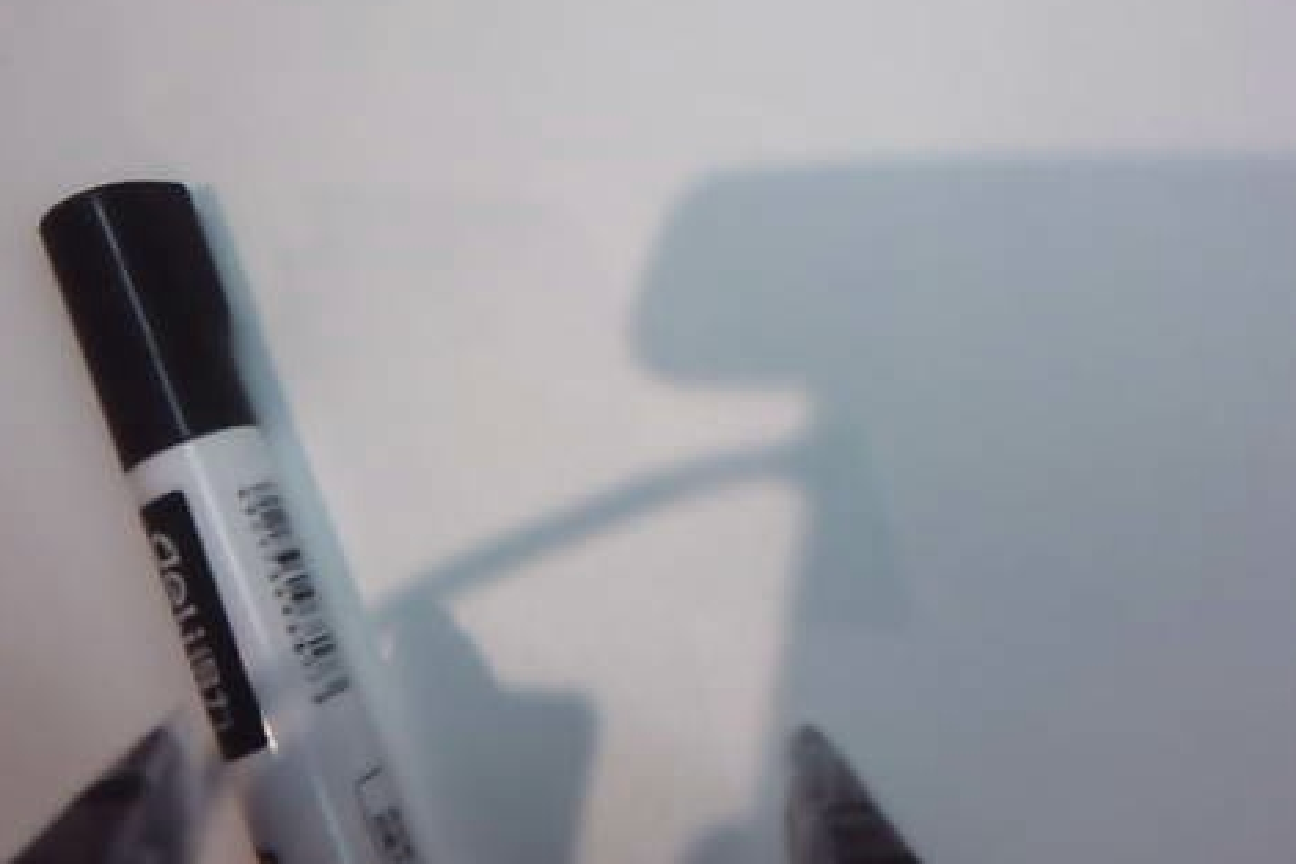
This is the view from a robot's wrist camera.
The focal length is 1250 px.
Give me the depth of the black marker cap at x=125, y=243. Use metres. Depth: 0.138 m.
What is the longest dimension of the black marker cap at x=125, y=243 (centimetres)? I make the black marker cap at x=125, y=243 about 3.0 cm.
